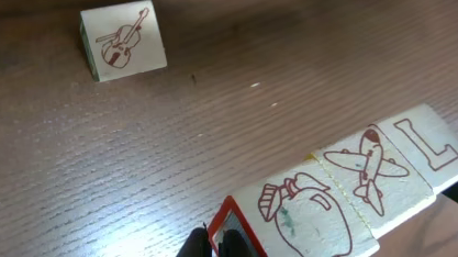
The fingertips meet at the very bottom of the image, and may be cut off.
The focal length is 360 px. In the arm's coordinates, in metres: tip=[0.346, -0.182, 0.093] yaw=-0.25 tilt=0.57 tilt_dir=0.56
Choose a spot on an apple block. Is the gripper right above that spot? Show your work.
Apple block: at (313, 225)
Spot straight below the gripper: (135, 175)
Error right in the picture ≈ 0.022 m
Error up in the picture ≈ 0.009 m (measured in the arm's xy plane; from this camera angle, the point appears below the landing spot)
Picture right, in the arm's axes = (cos(yaw), sin(yaw)) = (cos(-0.25), sin(-0.25)) = (0.969, -0.247)
Picture up, in the arm's axes = (-sin(yaw), cos(yaw)) = (0.247, 0.969)
Move = error right * picture right + error up * picture up = 0.022 * (0.969, -0.247) + 0.009 * (0.247, 0.969) = (0.024, 0.003) m
New position = tip + move = (0.346, -0.182) + (0.024, 0.003) = (0.370, -0.179) m
Distance to move = sqrt(0.024^2 + 0.003^2) = 0.024 m
Lined up (within 0.02 m)? 0.024 >= 0.02, so no
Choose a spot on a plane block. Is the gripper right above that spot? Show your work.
Plane block: at (368, 170)
Spot straight below the gripper: (135, 175)
Error right in the picture ≈ 0.047 m
Error up in the picture ≈ 0.019 m
Picture right, in the arm's axes = (cos(yaw), sin(yaw)) = (cos(-0.25), sin(-0.25)) = (0.969, -0.247)
Picture up, in the arm's axes = (-sin(yaw), cos(yaw)) = (0.247, 0.969)
Move = error right * picture right + error up * picture up = 0.047 * (0.969, -0.247) + 0.019 * (0.247, 0.969) = (0.050, 0.007) m
New position = tip + move = (0.346, -0.182) + (0.050, 0.007) = (0.396, -0.175) m
Distance to move = sqrt(0.050^2 + 0.007^2) = 0.050 m
Lined up (within 0.02 m)? 0.050 >= 0.02, so no
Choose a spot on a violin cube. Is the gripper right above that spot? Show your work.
Violin cube: at (123, 40)
Spot straight below the gripper: (135, 175)
Error right in the picture ≈ -0.012 m
Error up in the picture ≈ 0.065 m
Picture right, in the arm's axes = (cos(yaw), sin(yaw)) = (cos(-0.25), sin(-0.25)) = (0.969, -0.247)
Picture up, in the arm's axes = (-sin(yaw), cos(yaw)) = (0.247, 0.969)
Move = error right * picture right + error up * picture up = -0.012 * (0.969, -0.247) + 0.065 * (0.247, 0.969) = (0.004, 0.066) m
New position = tip + move = (0.346, -0.182) + (0.004, 0.066) = (0.350, -0.116) m
Distance to move = sqrt(0.004^2 + 0.066^2) = 0.066 m
Lined up (within 0.02 m)? 0.066 >= 0.02, so no
